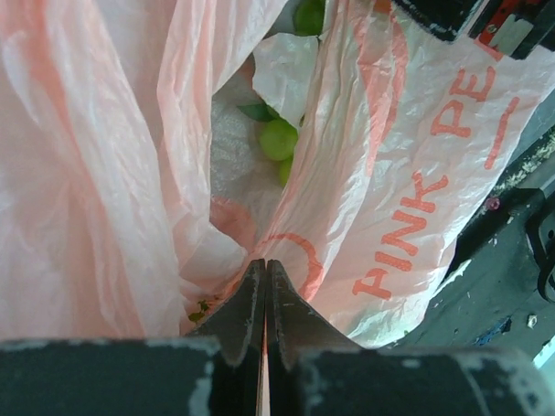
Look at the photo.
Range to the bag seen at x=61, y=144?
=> Maybe 6.0 inches.
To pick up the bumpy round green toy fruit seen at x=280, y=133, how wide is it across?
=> My estimate is 0.7 inches.
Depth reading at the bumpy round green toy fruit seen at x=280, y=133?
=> It's roughly 7.3 inches from the lens.
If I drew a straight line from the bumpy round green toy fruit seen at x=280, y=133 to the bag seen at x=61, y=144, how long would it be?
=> They're about 3.6 inches apart.
